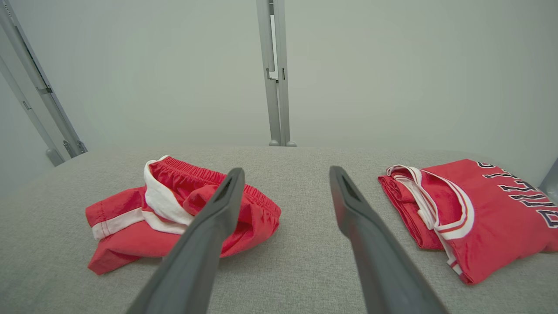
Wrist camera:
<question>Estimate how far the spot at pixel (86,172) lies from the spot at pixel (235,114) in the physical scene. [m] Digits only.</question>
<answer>0.479</answer>
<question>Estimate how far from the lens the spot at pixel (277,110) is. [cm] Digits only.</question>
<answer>77.5</answer>
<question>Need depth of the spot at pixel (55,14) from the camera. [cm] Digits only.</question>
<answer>74.2</answer>
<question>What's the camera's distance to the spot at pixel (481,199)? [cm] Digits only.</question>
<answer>27.7</answer>
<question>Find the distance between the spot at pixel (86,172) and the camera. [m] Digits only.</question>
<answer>0.472</answer>
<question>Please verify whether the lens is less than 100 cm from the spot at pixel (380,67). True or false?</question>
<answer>True</answer>
